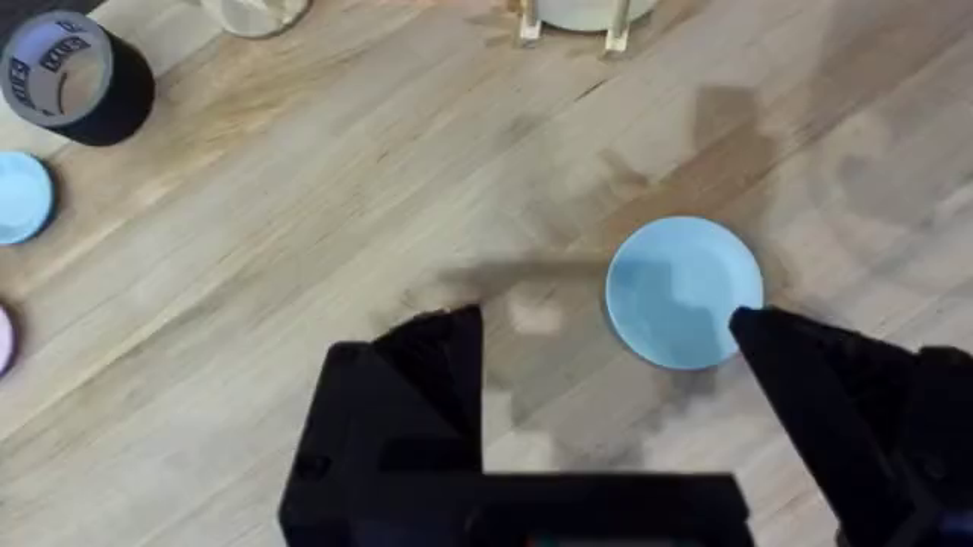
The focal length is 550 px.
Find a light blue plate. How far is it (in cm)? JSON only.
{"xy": [684, 271], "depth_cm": 41.8}
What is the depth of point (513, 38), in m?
0.450
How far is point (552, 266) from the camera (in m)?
0.431
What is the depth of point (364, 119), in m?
0.454
